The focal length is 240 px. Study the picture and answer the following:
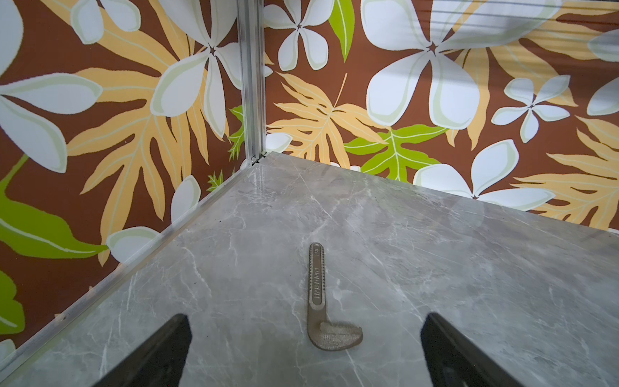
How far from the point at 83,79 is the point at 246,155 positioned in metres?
0.341

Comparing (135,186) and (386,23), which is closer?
(135,186)

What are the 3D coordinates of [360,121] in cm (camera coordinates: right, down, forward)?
(10.2, -13.4, 48.0)

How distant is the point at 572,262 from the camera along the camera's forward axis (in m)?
0.337

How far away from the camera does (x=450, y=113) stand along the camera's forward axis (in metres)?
0.423

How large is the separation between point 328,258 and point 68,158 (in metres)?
0.298

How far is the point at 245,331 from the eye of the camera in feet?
0.744

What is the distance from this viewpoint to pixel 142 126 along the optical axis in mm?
301

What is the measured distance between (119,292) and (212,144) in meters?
0.267

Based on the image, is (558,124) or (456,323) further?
(558,124)

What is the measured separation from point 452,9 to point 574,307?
1.310ft

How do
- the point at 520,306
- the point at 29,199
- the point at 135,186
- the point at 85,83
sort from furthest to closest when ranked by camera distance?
the point at 135,186
the point at 520,306
the point at 85,83
the point at 29,199

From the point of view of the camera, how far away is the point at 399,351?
225 mm

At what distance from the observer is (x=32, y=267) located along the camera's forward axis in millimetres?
228

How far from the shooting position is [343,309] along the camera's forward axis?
9.95 inches

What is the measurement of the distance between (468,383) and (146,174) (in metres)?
0.379

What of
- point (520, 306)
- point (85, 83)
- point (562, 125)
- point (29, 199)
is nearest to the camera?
point (29, 199)

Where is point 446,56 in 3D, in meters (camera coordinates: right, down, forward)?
(0.220, -0.207, 0.387)

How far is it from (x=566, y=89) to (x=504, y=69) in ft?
0.292

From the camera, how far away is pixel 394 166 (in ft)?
1.642

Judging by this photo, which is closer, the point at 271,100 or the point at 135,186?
the point at 135,186

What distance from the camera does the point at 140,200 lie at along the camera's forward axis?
324mm

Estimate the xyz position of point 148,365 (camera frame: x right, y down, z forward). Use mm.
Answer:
(-48, 48, 70)
